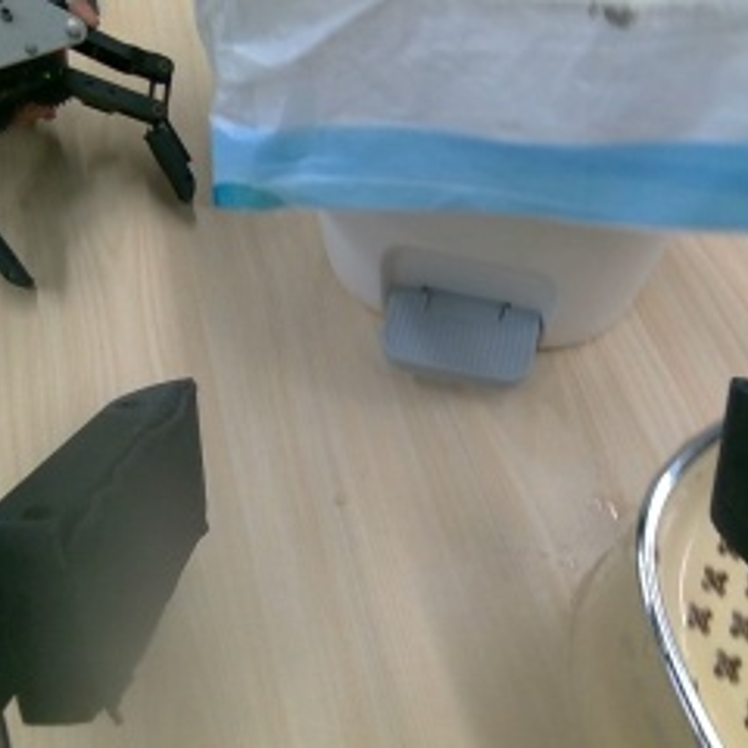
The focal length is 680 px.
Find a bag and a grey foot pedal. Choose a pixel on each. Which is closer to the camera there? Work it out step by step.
Bag: pixel (565, 110), depth ≈ 14.5 cm
Grey foot pedal: pixel (459, 335), depth ≈ 30.0 cm
Comparison: 14.5 < 30.0
Closer: bag
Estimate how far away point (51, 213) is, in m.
0.37
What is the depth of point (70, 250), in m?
0.36
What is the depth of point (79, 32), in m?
0.29
